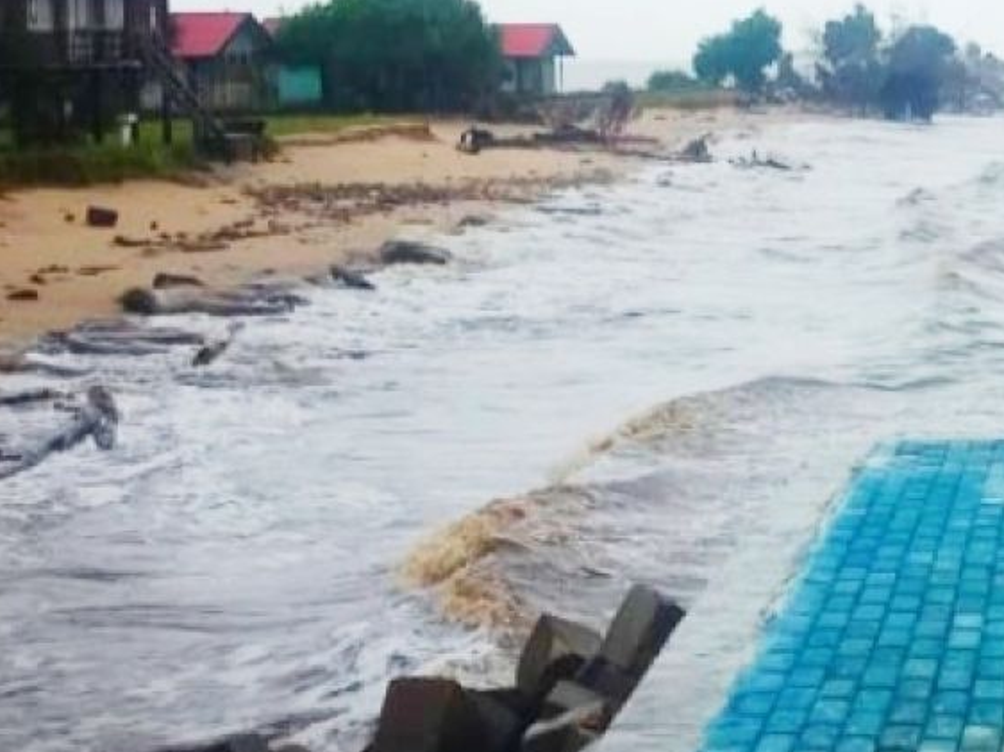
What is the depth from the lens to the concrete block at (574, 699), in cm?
658.2
